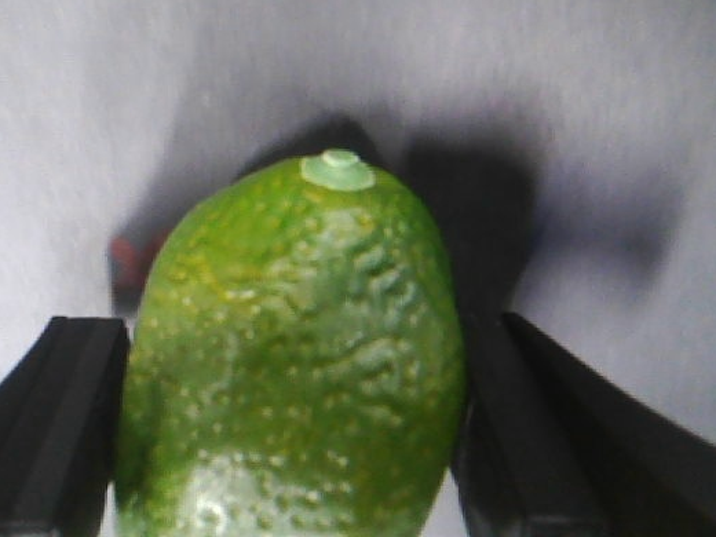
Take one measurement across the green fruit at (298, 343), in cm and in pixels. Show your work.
Actual size ≈ 4.8 cm
Endpoints: (135, 343), (461, 343)
Size in the image = 461 - 135 = 326 px
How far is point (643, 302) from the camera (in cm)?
12.4
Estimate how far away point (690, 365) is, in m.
0.126
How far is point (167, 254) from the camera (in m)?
0.104
